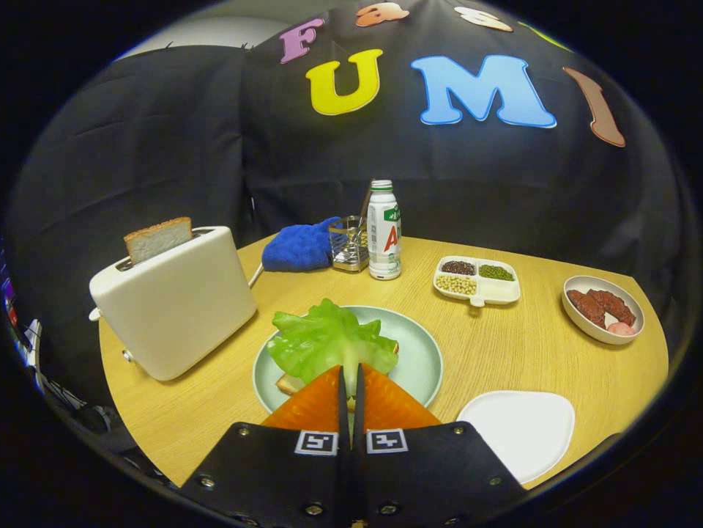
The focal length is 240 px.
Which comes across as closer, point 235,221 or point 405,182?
point 405,182

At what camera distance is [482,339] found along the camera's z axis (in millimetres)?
271

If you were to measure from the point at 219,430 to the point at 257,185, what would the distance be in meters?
1.050

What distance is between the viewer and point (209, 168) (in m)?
0.837

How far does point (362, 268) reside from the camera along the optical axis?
505 millimetres

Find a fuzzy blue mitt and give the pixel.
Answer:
(301,247)

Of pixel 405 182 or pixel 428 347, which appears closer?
pixel 428 347

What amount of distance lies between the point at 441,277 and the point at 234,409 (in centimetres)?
40.5

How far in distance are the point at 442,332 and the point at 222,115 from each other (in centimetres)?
124.1

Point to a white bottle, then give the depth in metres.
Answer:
[384, 231], 0.420 metres

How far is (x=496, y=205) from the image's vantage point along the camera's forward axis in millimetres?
501

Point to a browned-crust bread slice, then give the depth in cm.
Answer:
[157,238], 24.2 cm

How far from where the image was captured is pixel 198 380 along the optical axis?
0.231 m

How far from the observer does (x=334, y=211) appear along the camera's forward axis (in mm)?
808

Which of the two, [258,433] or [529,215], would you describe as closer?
[258,433]

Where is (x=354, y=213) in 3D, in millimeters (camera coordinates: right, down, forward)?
(8, -188, 767)

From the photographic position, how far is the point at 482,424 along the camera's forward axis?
144 millimetres

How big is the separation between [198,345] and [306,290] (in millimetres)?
236

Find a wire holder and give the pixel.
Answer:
(350, 246)

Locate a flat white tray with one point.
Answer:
(522,430)

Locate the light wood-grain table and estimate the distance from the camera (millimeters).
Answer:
(522, 348), 235 millimeters

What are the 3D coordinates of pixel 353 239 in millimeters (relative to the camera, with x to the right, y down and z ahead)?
(4, -57, 485)

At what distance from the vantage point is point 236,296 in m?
0.320
